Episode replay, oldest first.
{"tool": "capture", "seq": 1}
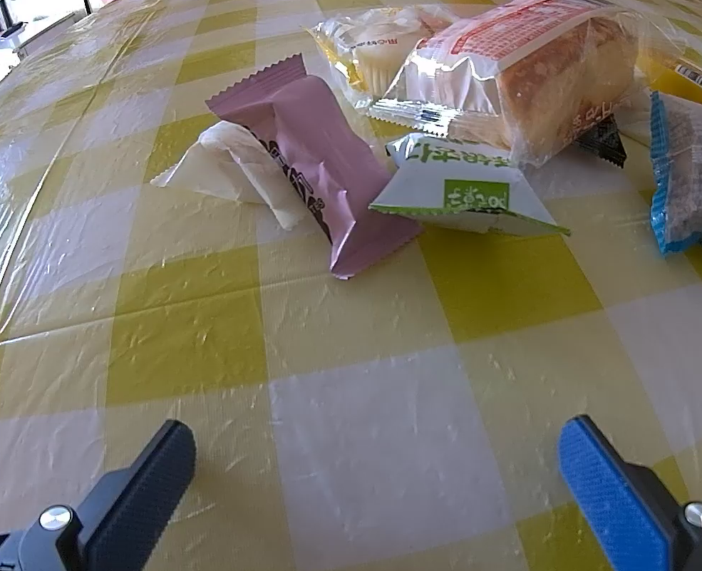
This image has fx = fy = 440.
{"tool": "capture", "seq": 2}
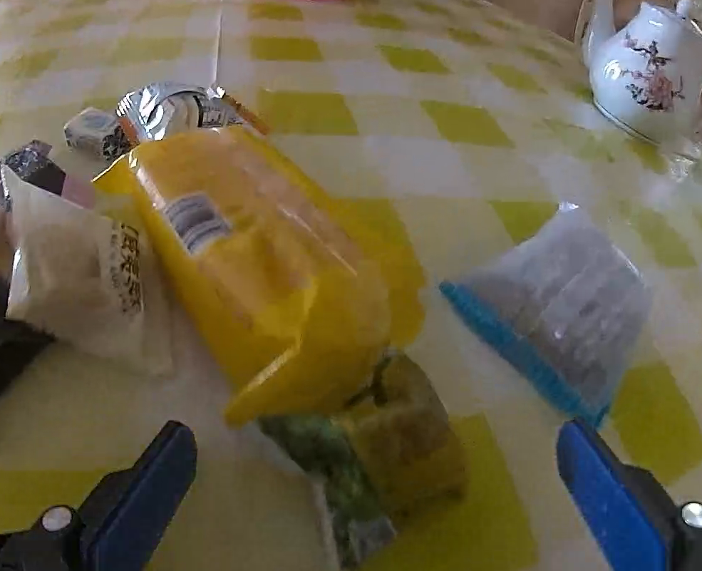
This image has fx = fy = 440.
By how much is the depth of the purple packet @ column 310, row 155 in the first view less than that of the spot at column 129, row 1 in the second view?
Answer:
23.5cm
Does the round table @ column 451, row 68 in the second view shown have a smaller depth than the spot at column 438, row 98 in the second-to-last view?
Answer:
Nope
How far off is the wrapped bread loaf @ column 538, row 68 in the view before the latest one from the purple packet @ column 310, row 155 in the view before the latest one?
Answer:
Around 9.3cm
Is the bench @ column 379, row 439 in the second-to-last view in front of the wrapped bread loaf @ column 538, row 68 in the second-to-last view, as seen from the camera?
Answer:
Yep
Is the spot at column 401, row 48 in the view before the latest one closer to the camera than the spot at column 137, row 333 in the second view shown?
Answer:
Nope
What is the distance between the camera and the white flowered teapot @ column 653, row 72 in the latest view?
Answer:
Around 31.1cm
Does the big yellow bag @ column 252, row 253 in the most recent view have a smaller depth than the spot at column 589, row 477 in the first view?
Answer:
Nope
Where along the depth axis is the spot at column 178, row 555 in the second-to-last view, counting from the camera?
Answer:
Around 9.6cm
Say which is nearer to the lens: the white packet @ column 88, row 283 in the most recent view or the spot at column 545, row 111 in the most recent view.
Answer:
The white packet @ column 88, row 283 in the most recent view
